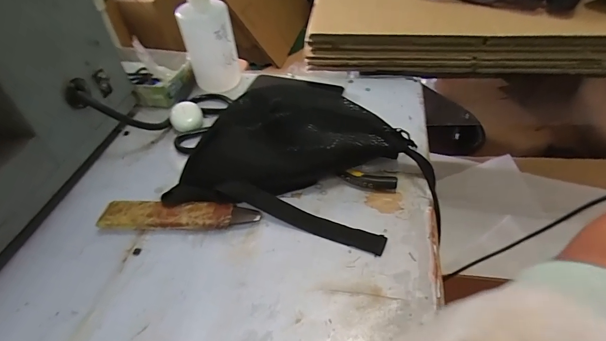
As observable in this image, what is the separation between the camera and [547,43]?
0.55 metres

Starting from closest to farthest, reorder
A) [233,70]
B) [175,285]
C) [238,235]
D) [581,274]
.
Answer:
[581,274]
[175,285]
[238,235]
[233,70]

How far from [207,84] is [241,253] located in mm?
346

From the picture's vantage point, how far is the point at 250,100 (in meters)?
0.43

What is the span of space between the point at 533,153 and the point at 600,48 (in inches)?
21.19

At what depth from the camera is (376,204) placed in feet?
1.37

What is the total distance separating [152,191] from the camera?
0.46 metres

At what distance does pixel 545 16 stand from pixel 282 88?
48.7 cm

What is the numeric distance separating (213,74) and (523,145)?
88.7cm

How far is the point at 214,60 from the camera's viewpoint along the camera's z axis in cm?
57.6

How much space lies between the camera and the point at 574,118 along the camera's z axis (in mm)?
929

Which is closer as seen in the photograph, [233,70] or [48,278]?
[48,278]

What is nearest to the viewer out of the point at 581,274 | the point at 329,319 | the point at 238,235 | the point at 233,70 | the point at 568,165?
the point at 581,274

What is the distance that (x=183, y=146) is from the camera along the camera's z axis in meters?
0.51

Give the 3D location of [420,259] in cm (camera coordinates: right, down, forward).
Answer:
(12.1, 9.2, 36.1)

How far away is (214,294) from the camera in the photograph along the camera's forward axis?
34.9cm

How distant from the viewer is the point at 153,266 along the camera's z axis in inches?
14.79

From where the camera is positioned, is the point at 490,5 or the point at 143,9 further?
the point at 143,9

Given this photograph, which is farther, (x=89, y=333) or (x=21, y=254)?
(x=21, y=254)

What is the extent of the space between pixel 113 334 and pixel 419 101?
50.5 cm

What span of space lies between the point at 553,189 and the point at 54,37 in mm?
1038

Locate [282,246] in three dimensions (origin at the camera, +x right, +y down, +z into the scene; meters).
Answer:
(-0.023, 0.084, 0.386)

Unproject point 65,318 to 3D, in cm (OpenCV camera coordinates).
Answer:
(-23.3, 14.6, 34.2)
